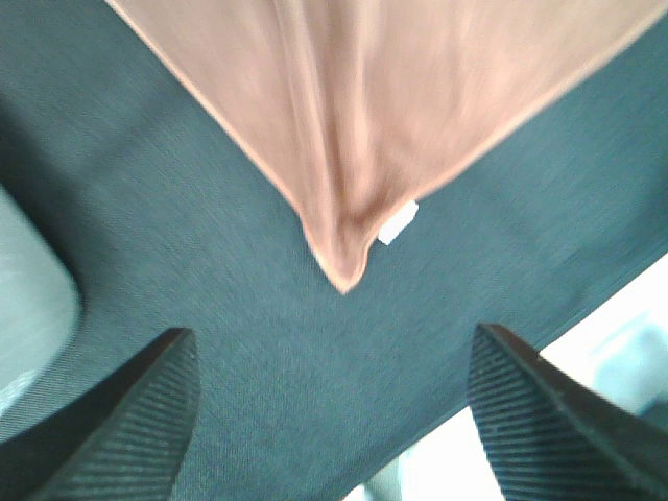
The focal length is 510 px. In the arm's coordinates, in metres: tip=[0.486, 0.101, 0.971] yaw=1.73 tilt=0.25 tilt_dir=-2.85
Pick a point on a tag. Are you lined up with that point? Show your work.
Tag: at (388, 232)
Spot straight below the gripper: (336, 235)
Gap right in the picture: about 0.037 m
Gap up in the picture: about 0.002 m
Picture right, in the arm's axes = (cos(yaw), sin(yaw)) = (cos(1.73), sin(1.73)) = (-0.159, 0.987)
Picture up, in the arm's axes = (-sin(yaw), cos(yaw)) = (-0.987, -0.159)
Move = gap right * picture right + gap up * picture up = 0.037 * (-0.159, 0.987) + 0.002 * (-0.987, -0.159) = (-0.008, 0.036) m
Goal = tip + move = (0.486, 0.101) + (-0.008, 0.036) = (0.478, 0.137) m
Length of the move = sqrt((-0.008)^2 + 0.036^2) = 0.037 m
Lined up (within 0.02 m)? 0.037 >= 0.02, so no
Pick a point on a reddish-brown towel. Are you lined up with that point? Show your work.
Reddish-brown towel: at (360, 103)
Spot straight below the gripper: (336, 235)
Gap right in the picture: about 0.014 m
Gap up in the picture: about 0.090 m
Picture right, in the arm's axes = (cos(yaw), sin(yaw)) = (cos(1.73), sin(1.73)) = (-0.159, 0.987)
Picture up, in the arm's axes = (-sin(yaw), cos(yaw)) = (-0.987, -0.159)
Move = gap right * picture right + gap up * picture up = 0.014 * (-0.159, 0.987) + 0.090 * (-0.987, -0.159) = (-0.091, 0.000) m
Goal = tip + move = (0.486, 0.101) + (-0.091, 0.000) = (0.395, 0.101) m
Length of the move = sqrt((-0.091)^2 + 0.000^2) = 0.091 m
Lined up (within 0.02 m)? 0.091 >= 0.02, so no
